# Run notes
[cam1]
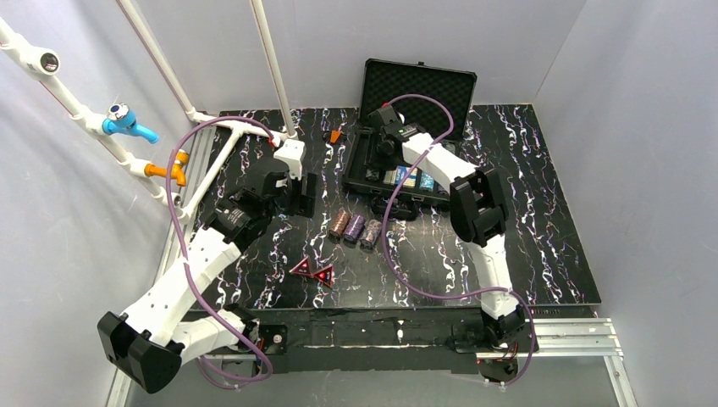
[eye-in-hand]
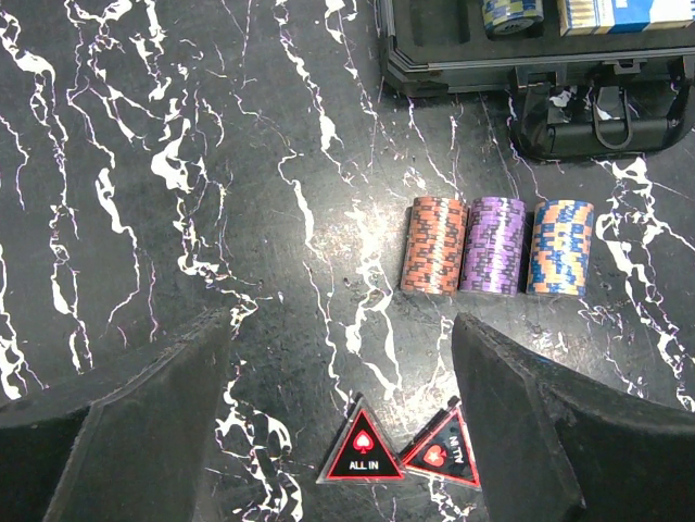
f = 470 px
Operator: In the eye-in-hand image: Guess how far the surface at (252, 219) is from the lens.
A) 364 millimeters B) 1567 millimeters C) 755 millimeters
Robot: A) 364 millimeters
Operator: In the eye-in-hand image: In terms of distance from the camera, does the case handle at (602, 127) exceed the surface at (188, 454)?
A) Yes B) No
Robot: A) Yes
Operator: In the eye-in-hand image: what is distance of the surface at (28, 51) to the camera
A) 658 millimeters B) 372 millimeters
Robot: B) 372 millimeters
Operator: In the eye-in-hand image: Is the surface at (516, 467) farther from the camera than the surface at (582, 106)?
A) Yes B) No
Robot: B) No
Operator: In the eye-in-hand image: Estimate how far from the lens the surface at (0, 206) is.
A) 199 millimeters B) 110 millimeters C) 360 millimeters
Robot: C) 360 millimeters
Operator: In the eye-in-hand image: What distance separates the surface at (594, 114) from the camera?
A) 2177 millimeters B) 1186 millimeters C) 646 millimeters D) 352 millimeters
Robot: D) 352 millimeters
